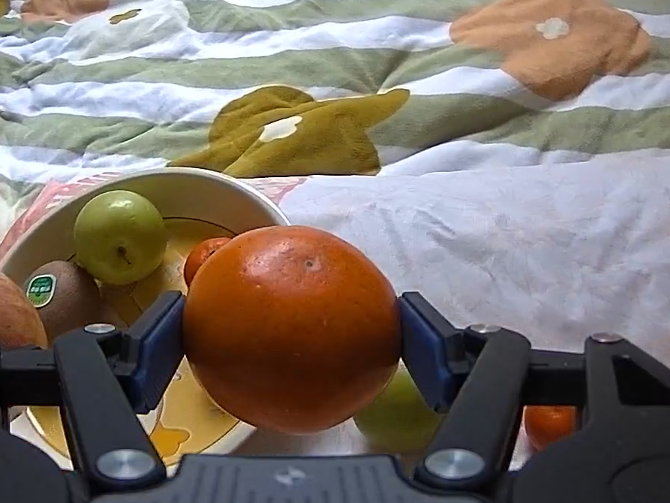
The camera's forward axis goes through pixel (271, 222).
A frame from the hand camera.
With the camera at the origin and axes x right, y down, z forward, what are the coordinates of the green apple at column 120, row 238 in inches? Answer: (-3.6, 1.5, 11.6)
